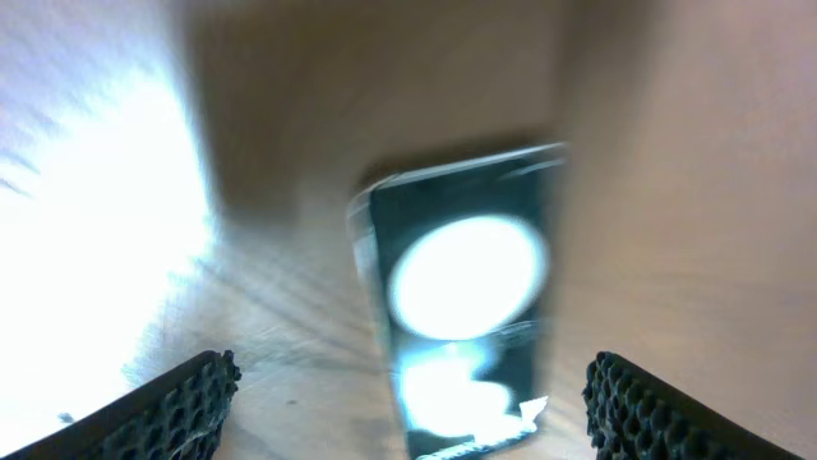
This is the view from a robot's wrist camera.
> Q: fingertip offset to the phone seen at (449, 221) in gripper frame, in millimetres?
right 15, then up 8, then forward 68
